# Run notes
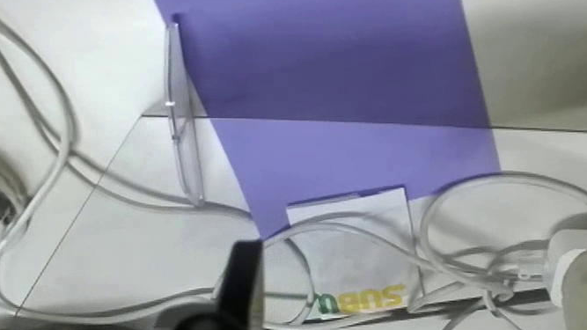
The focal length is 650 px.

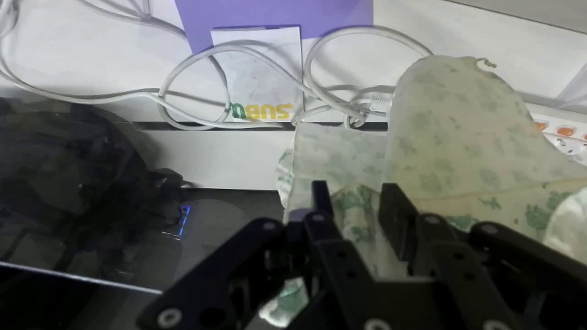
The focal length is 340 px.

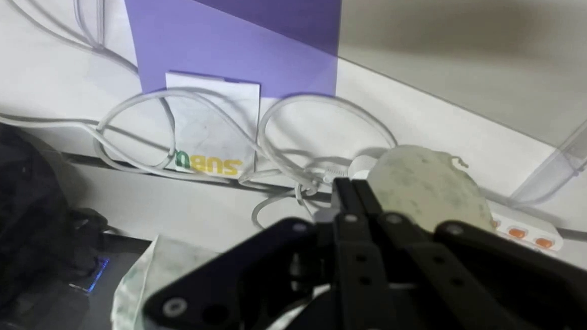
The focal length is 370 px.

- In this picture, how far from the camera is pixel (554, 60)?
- 42.0 centimeters
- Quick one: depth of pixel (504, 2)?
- 39.2 centimeters
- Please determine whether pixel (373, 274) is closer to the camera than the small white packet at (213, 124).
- Yes
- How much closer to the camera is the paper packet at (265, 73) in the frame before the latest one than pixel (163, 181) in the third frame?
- 9.5 centimeters
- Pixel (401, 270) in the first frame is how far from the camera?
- 69.1 centimeters
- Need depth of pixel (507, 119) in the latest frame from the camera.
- 46.5 centimeters
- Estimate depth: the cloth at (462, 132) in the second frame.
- 20.1 centimeters
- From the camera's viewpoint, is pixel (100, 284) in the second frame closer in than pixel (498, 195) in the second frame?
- No
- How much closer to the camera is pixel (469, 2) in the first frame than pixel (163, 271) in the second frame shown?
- 9.1 centimeters
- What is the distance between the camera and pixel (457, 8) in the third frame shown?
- 40.1 centimeters
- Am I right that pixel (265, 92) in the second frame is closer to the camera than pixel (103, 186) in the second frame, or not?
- Yes
